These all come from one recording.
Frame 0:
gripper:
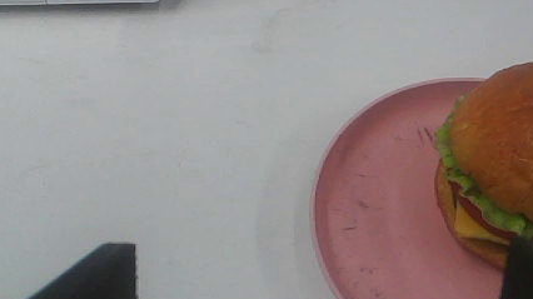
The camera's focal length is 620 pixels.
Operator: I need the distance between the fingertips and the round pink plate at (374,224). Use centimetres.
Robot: 27.5cm.
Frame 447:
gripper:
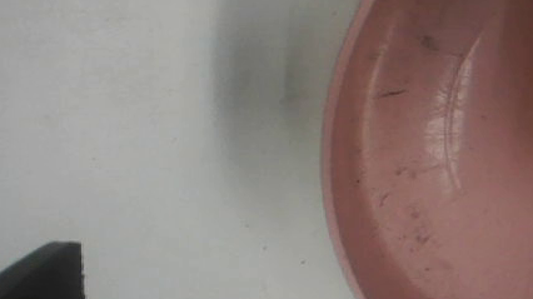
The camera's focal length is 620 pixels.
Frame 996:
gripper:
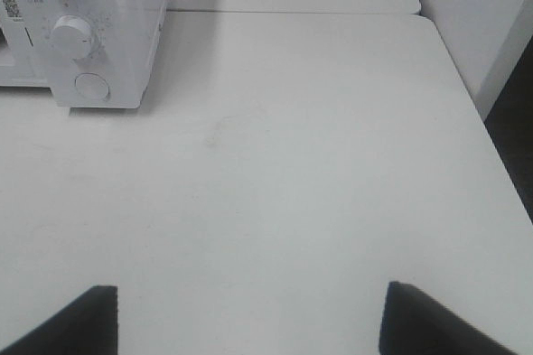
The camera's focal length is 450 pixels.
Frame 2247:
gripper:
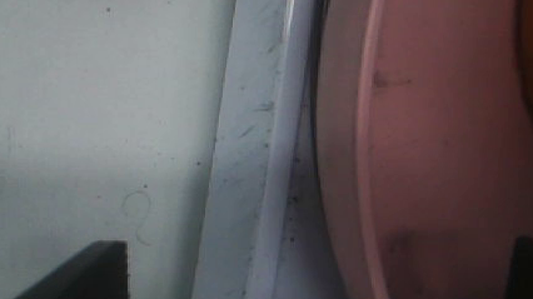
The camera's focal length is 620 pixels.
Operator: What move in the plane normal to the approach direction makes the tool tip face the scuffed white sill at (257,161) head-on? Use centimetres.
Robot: Left 1.5cm and up 0.5cm.
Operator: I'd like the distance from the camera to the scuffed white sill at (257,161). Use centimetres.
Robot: 16.2cm.
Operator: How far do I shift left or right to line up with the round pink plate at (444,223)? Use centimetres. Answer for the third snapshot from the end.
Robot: Right 4.7cm.
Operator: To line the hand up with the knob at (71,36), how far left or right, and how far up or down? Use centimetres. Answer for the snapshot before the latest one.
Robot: Left 16.0cm and up 6.2cm.
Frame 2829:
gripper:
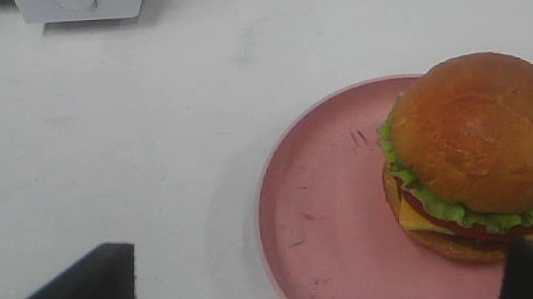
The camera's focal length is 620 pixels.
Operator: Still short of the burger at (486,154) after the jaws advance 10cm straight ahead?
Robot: Yes.
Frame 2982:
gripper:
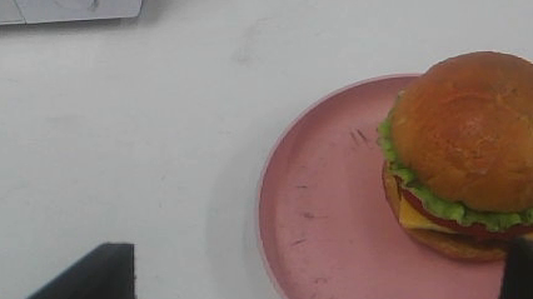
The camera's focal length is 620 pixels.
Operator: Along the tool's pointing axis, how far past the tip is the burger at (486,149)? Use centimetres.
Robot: 19.0cm.
